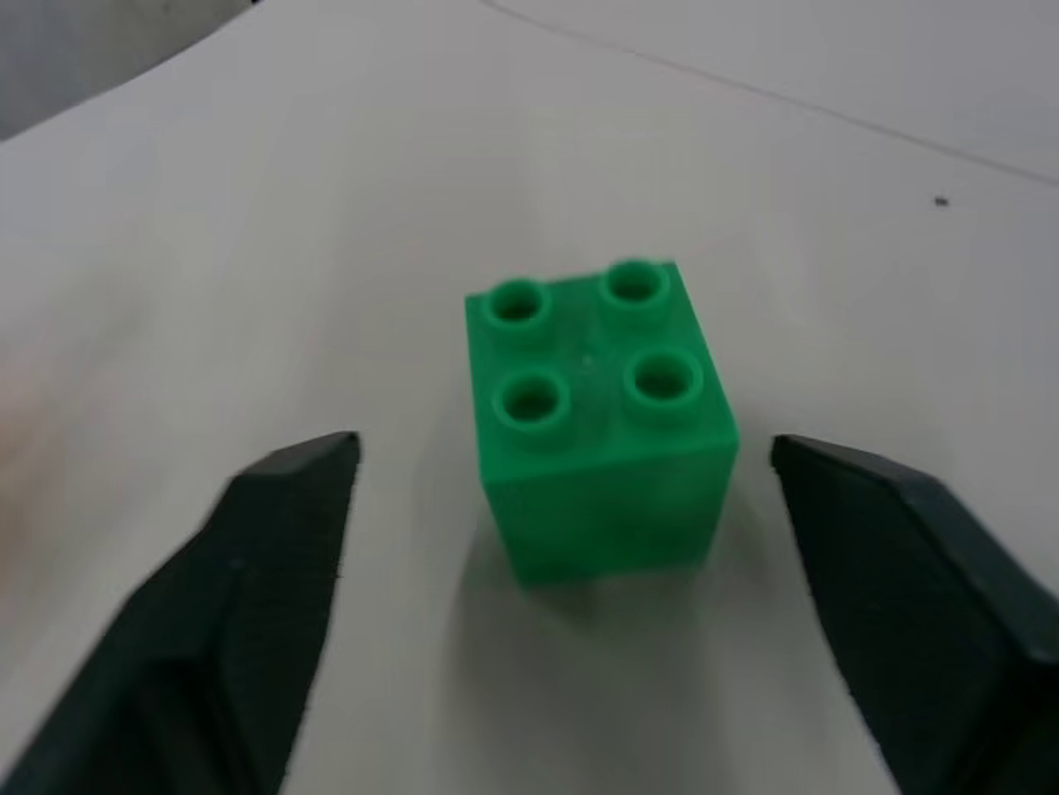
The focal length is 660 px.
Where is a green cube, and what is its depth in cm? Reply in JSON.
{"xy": [596, 423], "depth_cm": 8.4}
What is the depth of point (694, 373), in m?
0.08
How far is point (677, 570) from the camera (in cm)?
10.7
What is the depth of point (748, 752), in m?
0.09
